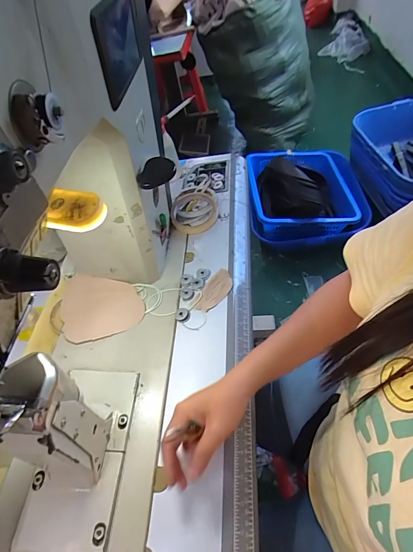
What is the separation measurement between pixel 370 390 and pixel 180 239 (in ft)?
1.416

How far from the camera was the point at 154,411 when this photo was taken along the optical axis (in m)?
0.431

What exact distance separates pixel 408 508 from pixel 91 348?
414mm

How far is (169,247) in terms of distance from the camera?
60.9 centimetres

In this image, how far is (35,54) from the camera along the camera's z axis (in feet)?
0.664

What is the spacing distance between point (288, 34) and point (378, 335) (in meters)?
1.750

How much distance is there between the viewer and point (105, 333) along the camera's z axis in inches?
19.61

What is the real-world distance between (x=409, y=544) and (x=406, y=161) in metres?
1.585

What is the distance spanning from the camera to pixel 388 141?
148.5 cm

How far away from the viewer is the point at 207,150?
2.219m

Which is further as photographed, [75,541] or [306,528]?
[306,528]

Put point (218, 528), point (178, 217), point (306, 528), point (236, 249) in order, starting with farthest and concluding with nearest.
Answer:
point (178, 217), point (236, 249), point (306, 528), point (218, 528)

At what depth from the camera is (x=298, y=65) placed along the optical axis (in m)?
1.650

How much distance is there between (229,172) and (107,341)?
45.0cm

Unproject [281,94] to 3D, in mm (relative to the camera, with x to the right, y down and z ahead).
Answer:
(397, -954, 1711)

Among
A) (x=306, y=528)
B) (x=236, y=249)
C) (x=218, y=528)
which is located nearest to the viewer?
(x=218, y=528)

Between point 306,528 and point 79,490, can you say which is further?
point 306,528

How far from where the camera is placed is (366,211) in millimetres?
1377

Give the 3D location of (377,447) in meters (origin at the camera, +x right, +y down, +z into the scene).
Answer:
(0.128, 0.128, 0.243)

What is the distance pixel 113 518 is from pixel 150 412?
0.116m

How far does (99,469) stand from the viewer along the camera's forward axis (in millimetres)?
374

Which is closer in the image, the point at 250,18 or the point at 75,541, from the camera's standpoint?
the point at 75,541

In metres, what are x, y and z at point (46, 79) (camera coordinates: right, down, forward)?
(-0.103, -0.126, 0.210)
